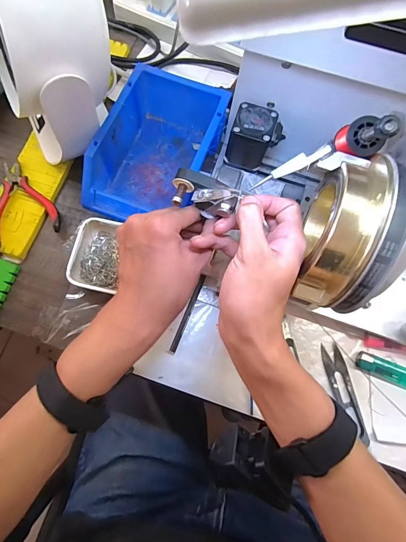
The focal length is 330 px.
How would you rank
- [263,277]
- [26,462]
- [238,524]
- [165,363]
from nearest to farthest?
[263,277] → [26,462] → [165,363] → [238,524]

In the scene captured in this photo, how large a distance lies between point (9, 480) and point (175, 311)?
0.184 metres

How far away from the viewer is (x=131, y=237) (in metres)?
0.272

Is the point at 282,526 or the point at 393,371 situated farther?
the point at 282,526

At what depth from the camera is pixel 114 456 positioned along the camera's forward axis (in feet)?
1.513

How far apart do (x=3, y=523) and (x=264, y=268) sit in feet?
0.965

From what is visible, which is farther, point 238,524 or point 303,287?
point 238,524

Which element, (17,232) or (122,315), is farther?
(17,232)

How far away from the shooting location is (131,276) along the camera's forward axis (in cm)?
27.6

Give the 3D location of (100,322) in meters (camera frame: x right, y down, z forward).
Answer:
(-0.087, 0.043, 0.281)

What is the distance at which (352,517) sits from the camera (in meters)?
0.254

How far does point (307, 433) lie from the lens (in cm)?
25.1

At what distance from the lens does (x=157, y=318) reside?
27.7cm

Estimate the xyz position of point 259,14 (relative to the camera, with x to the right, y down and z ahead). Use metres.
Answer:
(0.018, -0.080, 0.100)

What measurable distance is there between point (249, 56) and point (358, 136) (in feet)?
0.444

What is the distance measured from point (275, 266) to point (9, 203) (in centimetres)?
34.1

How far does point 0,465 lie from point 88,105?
33.1 cm

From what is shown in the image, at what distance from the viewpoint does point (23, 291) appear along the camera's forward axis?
386mm

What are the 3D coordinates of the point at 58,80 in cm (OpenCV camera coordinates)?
(-13.3, -17.5, 28.5)

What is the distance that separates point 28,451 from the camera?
26.7 centimetres

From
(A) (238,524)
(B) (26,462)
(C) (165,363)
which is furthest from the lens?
(A) (238,524)

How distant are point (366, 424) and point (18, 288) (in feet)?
1.359

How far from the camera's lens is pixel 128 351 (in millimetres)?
271
